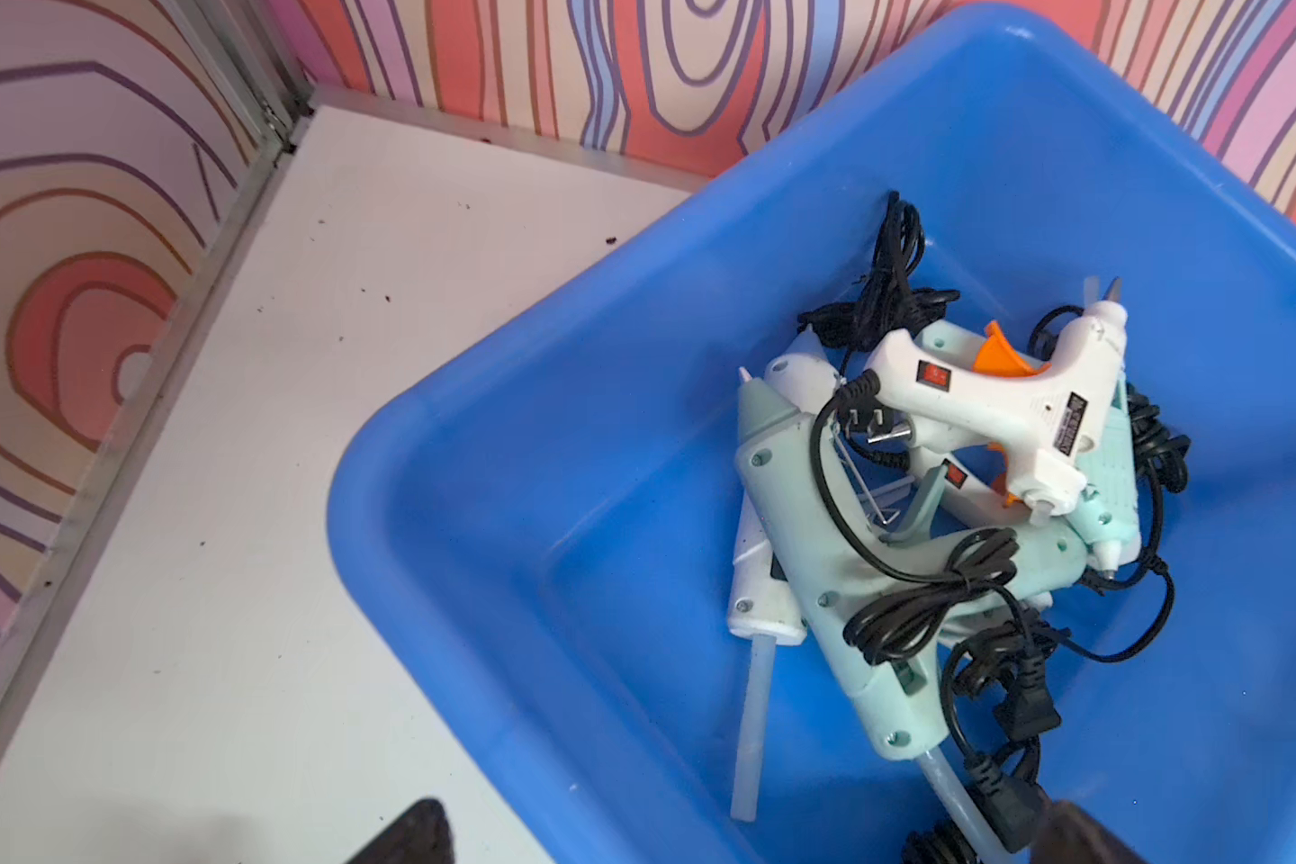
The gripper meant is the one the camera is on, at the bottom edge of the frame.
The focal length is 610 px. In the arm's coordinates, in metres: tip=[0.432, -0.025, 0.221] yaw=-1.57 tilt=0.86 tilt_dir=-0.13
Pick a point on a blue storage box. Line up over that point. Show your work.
Blue storage box: pixel (534, 493)
Going straight down, the gripper lands at: (673, 781)
Offset right in the picture ≈ -0.068 m
Offset up in the picture ≈ 0.112 m
Picture right, in the arm's axes = (cos(yaw), sin(yaw)) = (cos(-1.57), sin(-1.57)) = (0.001, -1.000)
Picture up, in the arm's axes = (-sin(yaw), cos(yaw)) = (1.000, 0.001)
Move = offset right × picture right + offset up × picture up = -0.068 × (0.001, -1.000) + 0.112 × (1.000, 0.001) = (0.112, 0.068) m
Goal = tip + move = (0.432, -0.025) + (0.112, 0.068) = (0.544, 0.043) m
Length of the move = √(0.112² + 0.068²) = 0.131 m
Lined up already (within 0.02 m)? 0.131 ≥ 0.02, so no
